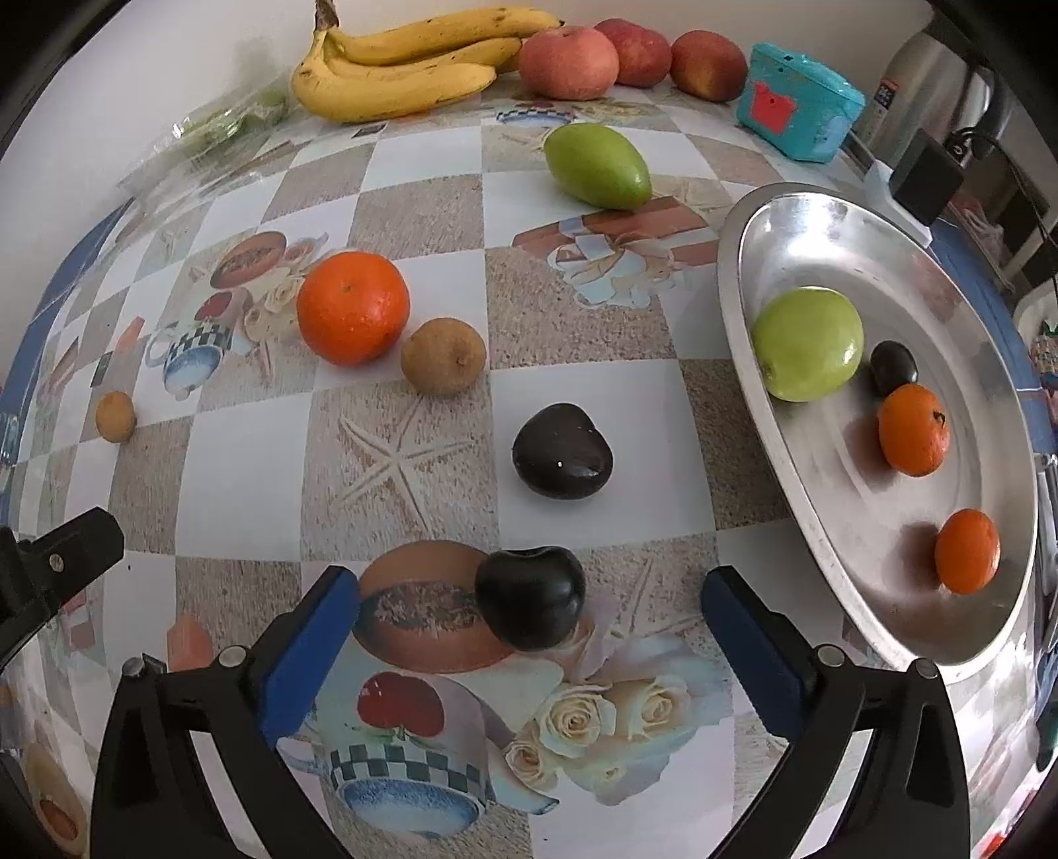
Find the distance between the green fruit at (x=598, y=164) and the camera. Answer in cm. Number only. 14.0
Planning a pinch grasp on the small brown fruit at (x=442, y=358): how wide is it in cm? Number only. 2.6
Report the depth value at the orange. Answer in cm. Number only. 11.3
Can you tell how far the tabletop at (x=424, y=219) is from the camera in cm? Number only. 16.4
